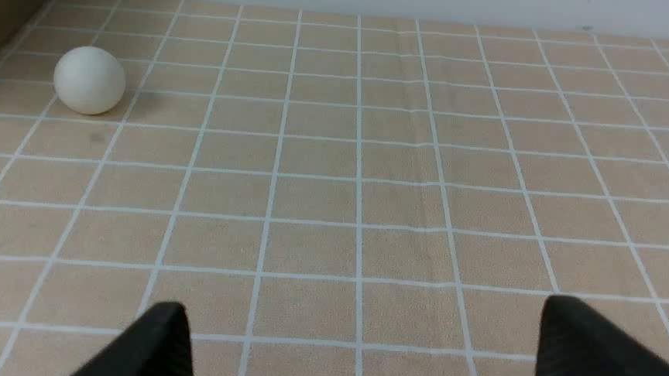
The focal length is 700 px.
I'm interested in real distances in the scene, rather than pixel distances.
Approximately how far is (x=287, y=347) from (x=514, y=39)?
13.97 inches

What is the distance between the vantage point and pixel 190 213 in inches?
14.38

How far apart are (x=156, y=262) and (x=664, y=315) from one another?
9.50 inches

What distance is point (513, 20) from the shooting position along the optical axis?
573 mm

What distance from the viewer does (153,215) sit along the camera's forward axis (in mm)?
362

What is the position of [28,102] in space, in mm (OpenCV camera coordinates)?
(-188, -53, 435)

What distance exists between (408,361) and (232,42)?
0.996 ft

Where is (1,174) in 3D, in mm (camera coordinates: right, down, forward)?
(-178, -7, 380)

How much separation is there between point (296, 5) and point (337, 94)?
0.458 feet

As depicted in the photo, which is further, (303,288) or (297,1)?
(297,1)

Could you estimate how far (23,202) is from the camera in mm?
363

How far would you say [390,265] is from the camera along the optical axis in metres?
0.345

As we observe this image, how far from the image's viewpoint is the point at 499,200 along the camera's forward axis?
1.284 feet

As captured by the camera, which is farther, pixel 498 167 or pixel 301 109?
pixel 301 109

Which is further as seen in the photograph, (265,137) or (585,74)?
(585,74)

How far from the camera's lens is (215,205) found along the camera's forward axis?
37.2 cm

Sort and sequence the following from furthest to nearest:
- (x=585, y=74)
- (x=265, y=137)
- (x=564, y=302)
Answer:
(x=585, y=74) > (x=265, y=137) > (x=564, y=302)

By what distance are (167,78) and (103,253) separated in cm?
16.7

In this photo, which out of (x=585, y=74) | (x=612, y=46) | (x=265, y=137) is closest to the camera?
(x=265, y=137)

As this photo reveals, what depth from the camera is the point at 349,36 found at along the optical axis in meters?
0.540

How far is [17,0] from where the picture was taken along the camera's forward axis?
1.574 feet

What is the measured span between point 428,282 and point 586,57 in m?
0.290

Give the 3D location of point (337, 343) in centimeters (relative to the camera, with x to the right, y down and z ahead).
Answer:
(0.1, 6.7, 30.6)
